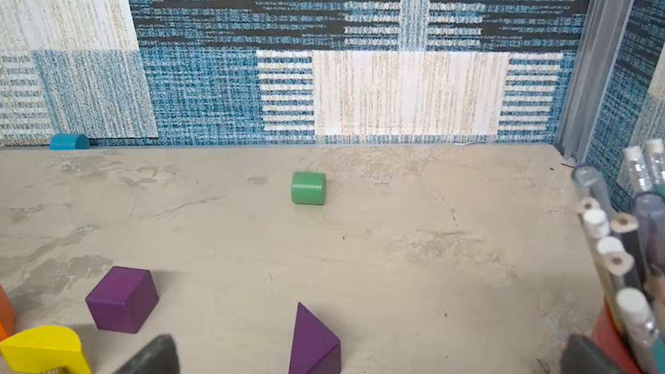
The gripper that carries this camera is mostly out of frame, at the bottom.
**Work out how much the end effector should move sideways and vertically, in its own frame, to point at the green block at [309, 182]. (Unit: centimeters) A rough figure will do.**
left by 6 centimeters, down by 12 centimeters

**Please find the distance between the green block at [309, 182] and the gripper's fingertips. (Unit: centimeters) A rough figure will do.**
about 30 centimeters

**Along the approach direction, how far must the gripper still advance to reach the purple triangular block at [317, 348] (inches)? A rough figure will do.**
about 4 inches

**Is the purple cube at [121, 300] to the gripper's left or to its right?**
left

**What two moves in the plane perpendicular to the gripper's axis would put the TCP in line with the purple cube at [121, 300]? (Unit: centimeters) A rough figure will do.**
left by 17 centimeters, down by 12 centimeters

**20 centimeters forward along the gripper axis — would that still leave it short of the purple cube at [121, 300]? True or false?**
false

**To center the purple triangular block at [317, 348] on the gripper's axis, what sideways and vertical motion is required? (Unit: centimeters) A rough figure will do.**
left by 3 centimeters, down by 12 centimeters

